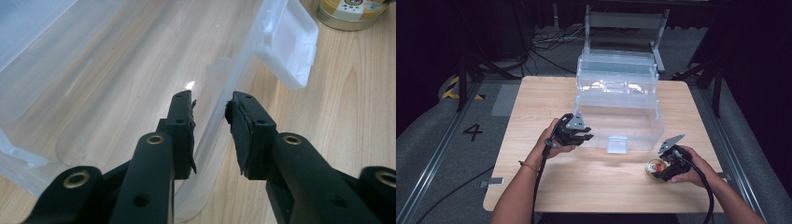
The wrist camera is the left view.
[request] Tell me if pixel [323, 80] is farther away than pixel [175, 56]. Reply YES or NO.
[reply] NO
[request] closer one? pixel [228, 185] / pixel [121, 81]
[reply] Pixel [228, 185] is nearer the lens.
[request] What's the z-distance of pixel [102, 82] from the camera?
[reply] Roughly 25.4 cm.
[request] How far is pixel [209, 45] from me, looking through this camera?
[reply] Around 26.0 cm.
